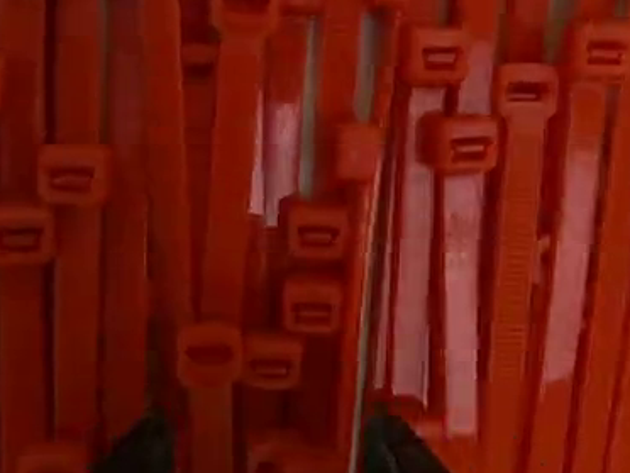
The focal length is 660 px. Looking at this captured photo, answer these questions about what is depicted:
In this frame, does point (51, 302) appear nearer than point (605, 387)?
Yes

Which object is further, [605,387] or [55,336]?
[605,387]

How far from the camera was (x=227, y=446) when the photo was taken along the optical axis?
0.332 ft

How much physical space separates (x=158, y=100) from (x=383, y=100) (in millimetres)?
34

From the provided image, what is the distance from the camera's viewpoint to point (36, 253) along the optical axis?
0.291ft

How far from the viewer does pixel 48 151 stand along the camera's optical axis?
8.6 centimetres

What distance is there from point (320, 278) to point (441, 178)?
0.078 feet

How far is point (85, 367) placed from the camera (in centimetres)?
9.4

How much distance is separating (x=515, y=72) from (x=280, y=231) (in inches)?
1.69

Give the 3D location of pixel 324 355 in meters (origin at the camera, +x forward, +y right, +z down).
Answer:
(0.103, 0.001, 0.018)

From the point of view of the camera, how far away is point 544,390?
11.2 cm

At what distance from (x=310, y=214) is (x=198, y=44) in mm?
29

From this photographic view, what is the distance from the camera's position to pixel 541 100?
10.3 centimetres

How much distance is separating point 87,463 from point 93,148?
0.045 metres

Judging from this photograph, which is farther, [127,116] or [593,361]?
[593,361]

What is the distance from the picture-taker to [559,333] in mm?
110

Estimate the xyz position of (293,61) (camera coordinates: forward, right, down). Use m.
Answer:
(0.097, -0.003, -0.026)

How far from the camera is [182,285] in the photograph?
0.318ft

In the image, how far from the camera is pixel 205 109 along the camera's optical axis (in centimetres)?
9.5

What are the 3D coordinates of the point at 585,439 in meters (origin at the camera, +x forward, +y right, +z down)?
(0.115, 0.045, 0.034)

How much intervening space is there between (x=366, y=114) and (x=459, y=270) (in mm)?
28
